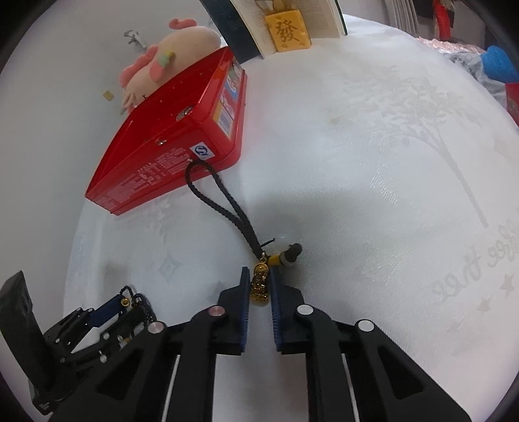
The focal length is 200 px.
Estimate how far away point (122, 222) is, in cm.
24.8
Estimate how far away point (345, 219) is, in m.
0.118
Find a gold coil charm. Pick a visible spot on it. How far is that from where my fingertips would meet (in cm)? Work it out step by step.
Where the fingertips would meet: at (260, 276), depth ≈ 12.9 cm
Gold coil charm: at (258, 284), depth ≈ 11.6 cm
Ahead = object depth - fingertip depth = 11.6 - 12.9 = -1.3 cm
Right of the fingertips ≈ -0.1 cm
Down from the fingertips ≈ 0.2 cm
Distance = √(ahead² + right² + down²) = √((-1.3)² + (-0.1)² + 0.2²) = 1.3 cm
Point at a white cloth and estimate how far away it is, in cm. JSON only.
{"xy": [379, 158], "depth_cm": 12.2}
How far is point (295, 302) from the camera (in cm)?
8.6
